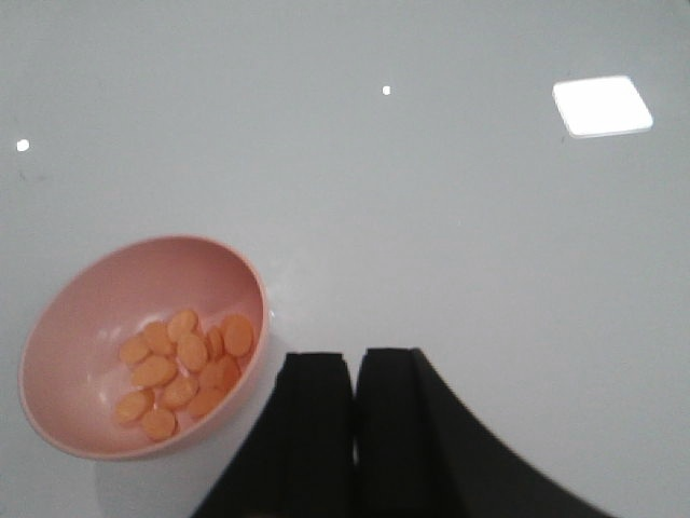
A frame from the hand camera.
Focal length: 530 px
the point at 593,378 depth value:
30.2 centimeters
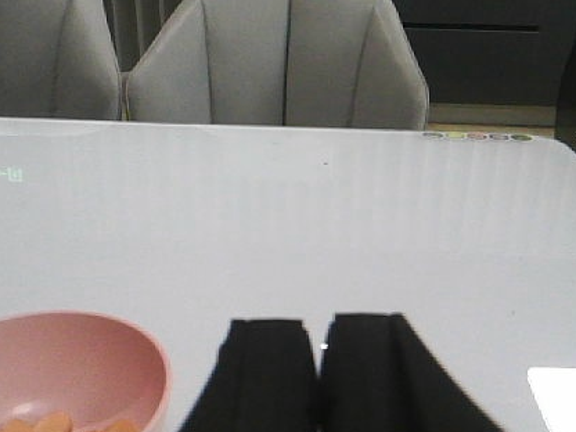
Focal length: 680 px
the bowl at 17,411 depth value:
37.1 centimeters
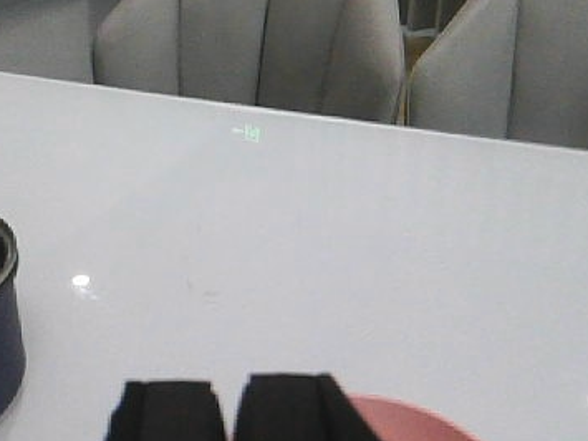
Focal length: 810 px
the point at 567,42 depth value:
111.4 centimeters
